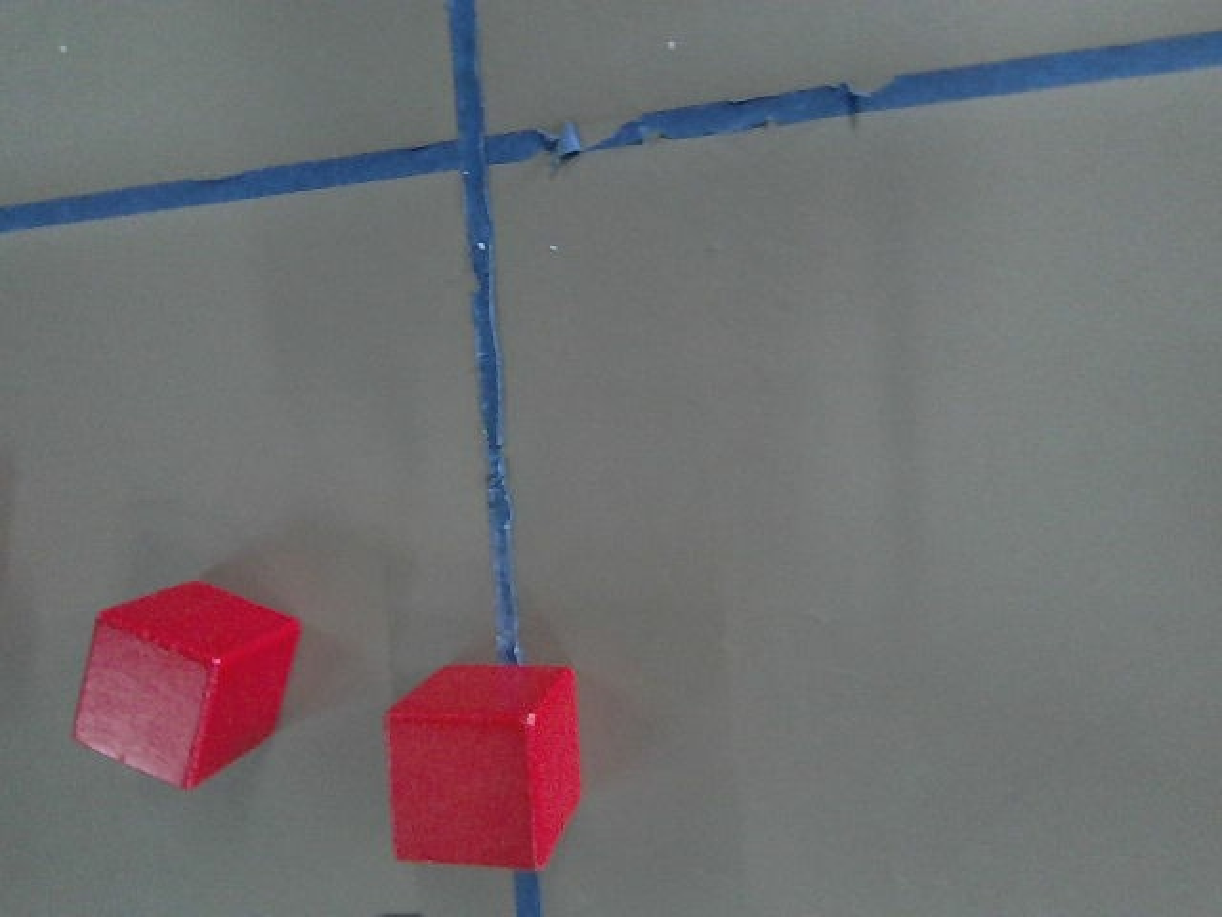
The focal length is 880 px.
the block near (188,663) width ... 6.7 centimeters
